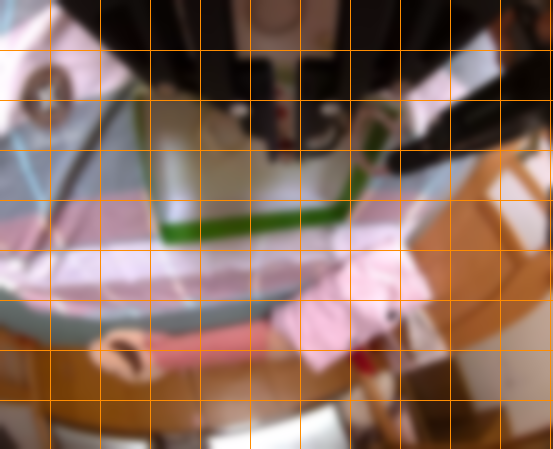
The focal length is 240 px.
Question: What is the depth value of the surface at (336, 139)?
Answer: 29.9cm

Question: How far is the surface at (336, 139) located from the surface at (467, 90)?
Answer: 32.3cm

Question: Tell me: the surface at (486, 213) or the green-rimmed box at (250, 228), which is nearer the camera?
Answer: the green-rimmed box at (250, 228)

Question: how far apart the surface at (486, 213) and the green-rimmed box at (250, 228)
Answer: 62.5cm

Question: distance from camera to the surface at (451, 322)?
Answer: 57.0cm

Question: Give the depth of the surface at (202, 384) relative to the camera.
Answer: 92.7cm

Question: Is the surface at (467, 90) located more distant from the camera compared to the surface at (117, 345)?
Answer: nope

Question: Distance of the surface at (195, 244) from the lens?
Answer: 42.8cm

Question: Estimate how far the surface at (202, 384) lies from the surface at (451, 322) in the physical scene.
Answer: 109.8cm

